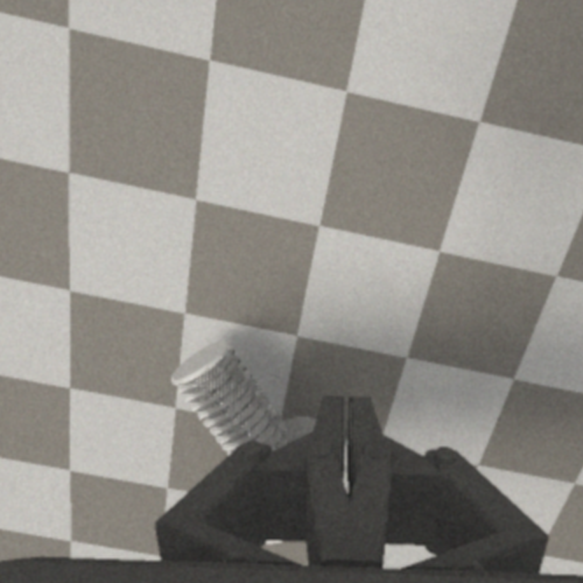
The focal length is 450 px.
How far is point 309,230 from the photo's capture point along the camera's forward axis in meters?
0.14

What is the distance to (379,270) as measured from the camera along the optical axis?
13.9 centimetres

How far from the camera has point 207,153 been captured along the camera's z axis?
13.3cm

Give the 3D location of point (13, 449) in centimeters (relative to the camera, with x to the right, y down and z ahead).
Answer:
(-10.3, 5.9, 17.7)

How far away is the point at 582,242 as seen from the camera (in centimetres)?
12.9

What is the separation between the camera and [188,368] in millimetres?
132

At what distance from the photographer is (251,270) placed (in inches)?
5.63

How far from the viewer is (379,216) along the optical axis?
0.437 feet

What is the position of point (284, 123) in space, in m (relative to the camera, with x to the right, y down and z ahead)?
(-0.002, -0.046, 0.128)

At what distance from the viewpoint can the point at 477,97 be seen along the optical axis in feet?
0.39

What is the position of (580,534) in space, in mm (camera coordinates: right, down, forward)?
(112, 95, 166)

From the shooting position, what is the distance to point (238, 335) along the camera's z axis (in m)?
0.15
